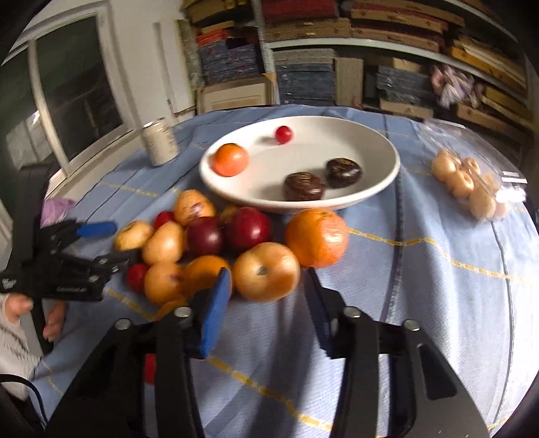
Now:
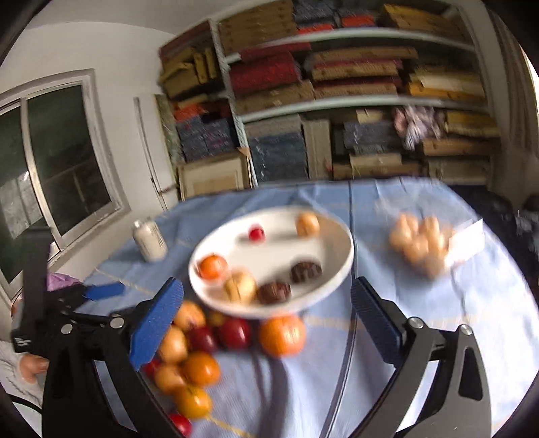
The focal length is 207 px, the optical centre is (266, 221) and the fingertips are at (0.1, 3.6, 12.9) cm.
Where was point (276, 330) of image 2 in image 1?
[308, 223]
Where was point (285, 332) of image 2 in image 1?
[321, 226]
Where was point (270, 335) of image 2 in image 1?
[303, 229]
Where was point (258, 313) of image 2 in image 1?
[283, 205]
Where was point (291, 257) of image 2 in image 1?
[325, 158]
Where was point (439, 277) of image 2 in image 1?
[483, 221]
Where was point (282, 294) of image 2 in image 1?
[314, 187]
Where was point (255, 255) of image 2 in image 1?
[282, 153]
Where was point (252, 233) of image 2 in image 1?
[279, 133]
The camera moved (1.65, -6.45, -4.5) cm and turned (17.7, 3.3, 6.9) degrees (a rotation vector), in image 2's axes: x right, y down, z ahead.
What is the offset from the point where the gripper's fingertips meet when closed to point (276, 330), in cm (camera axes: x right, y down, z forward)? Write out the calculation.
In image 1: (308, 223)
Lens distortion: too large to triangulate
Estimated depth: about 18.0 cm
Right of the camera: about 1.0 cm
Down from the camera: about 10.5 cm
Offset = (right, down, depth) - fingertips = (1.0, 10.5, 18.0) - (0.1, 3.6, 12.9) = (0.9, 6.9, 5.1) cm
Between the fingers? no
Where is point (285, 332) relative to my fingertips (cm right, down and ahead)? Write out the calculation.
In image 1: (321, 226)
Lens distortion: too large to triangulate
Estimated depth: about 17.7 cm
Right of the camera: about 1.8 cm
Down from the camera: about 10.6 cm
Offset = (right, down, depth) - fingertips = (1.8, 10.6, 17.7) - (0.1, 3.6, 12.9) = (1.7, 7.0, 4.8) cm
Between the fingers? no
